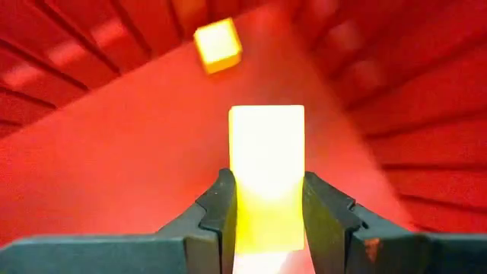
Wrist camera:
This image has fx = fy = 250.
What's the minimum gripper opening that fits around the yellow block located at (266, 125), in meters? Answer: 0.026
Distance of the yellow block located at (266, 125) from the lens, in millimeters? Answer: 97
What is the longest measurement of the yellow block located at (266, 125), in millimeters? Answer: 59
